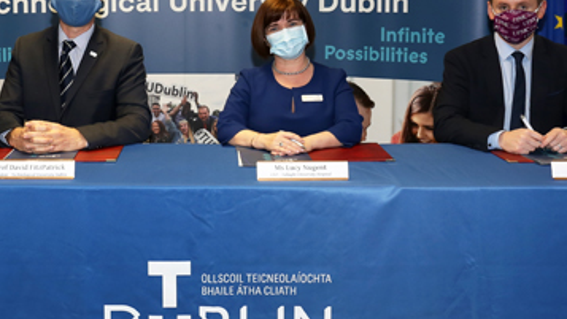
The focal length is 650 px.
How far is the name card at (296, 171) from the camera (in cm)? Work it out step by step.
Edge pixels: (256, 171), (348, 171)
Actual span ≈ 22.0 cm
Span in pixels = 348 − 256 = 92 px
Depth = focal length × actual span ÷ span in pixels = 650 × 22.0 ÷ 92 = 155.4 cm
